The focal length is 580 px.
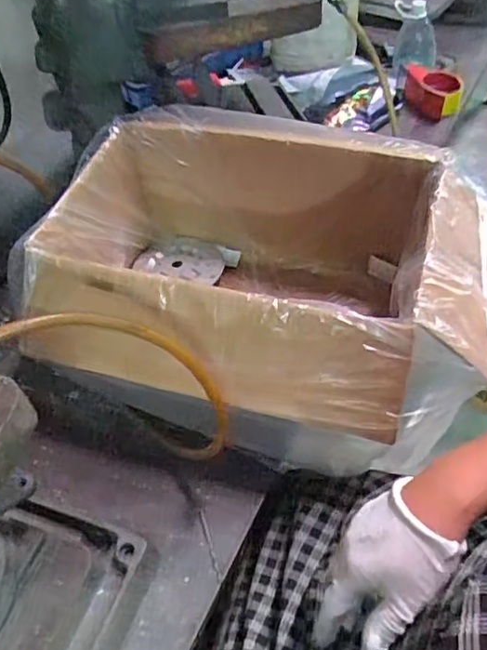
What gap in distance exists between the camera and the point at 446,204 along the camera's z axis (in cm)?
64.0

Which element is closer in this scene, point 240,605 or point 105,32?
point 240,605

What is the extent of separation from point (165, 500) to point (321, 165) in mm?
464

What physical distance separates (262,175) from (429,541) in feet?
1.799

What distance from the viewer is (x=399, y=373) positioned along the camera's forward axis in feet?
1.823

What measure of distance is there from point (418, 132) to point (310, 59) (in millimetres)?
330

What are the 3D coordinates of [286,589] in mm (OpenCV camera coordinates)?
(45, 269, 599)

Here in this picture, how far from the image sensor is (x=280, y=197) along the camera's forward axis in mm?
821

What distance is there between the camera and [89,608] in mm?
581

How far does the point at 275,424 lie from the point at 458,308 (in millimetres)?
224

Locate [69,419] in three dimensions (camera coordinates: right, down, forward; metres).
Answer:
(-0.226, 0.123, 0.772)

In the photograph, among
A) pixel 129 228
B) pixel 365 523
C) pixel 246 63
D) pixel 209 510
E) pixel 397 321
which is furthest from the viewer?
pixel 246 63

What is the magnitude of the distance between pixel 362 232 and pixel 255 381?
32.9 cm

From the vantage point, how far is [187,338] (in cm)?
60.6

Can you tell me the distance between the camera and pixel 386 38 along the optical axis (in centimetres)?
148.0

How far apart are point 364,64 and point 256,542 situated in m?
0.980

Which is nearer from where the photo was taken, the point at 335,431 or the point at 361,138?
the point at 335,431

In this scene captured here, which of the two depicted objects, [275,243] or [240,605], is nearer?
[240,605]

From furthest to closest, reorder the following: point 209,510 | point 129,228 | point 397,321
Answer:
point 129,228 > point 209,510 > point 397,321

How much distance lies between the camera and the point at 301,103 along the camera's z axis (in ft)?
3.795

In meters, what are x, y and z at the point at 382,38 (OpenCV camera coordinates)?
(0.363, -0.747, 1.487)

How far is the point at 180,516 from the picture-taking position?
0.676 m

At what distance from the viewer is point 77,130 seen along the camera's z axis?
94.9 cm
